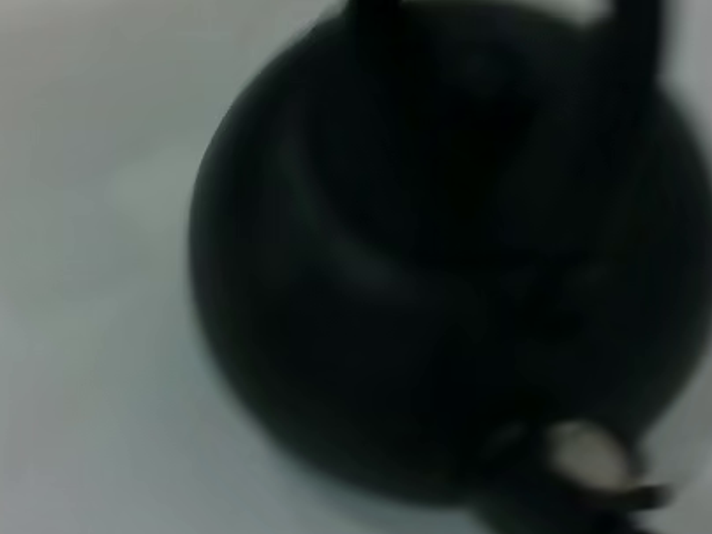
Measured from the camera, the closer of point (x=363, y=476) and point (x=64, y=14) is point (x=363, y=476).
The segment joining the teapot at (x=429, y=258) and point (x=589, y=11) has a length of 8 inches.
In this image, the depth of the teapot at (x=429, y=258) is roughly 9 inches.
